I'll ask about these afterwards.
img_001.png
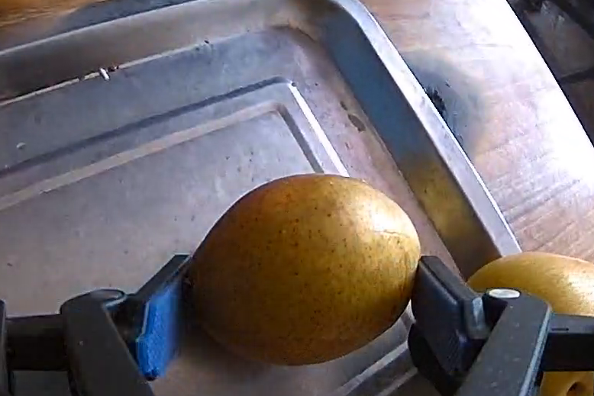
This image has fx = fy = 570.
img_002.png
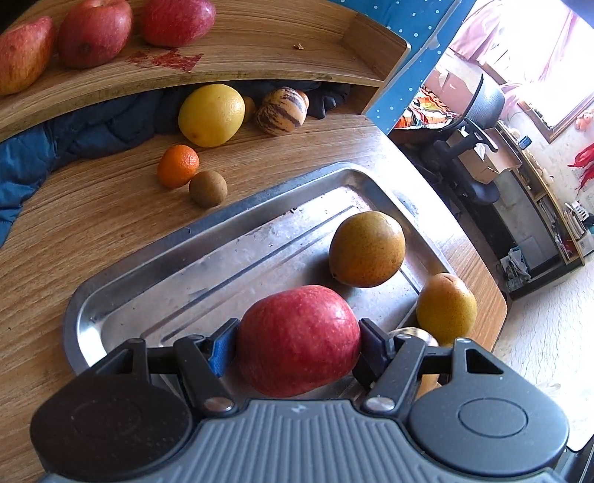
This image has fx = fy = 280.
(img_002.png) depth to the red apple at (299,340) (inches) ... 4.1
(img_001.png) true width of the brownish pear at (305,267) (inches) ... 1.8
